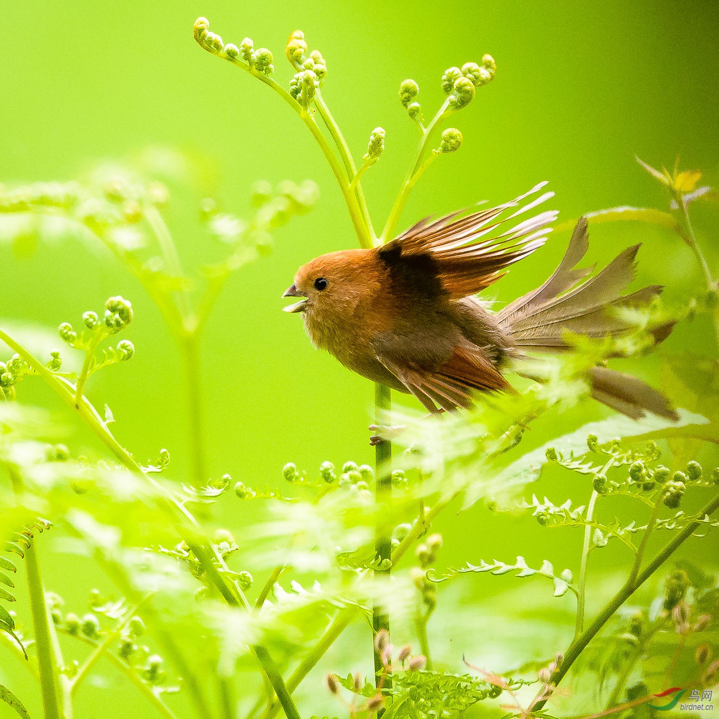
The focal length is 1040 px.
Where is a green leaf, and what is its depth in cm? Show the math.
Pixel: (605, 433)
Opposite edges: (499, 476), (704, 418)
Size in pixels = √((704 - 499)² + (476 - 418)²) = 213 px
Physical size ≈ 6.3 cm
Distance from the camera = focal length · physical size / size in pixels = 1040 · 6.3 / 213 = 30.8 cm
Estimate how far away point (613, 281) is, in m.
0.324
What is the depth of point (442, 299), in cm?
34.7
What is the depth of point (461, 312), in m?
0.348
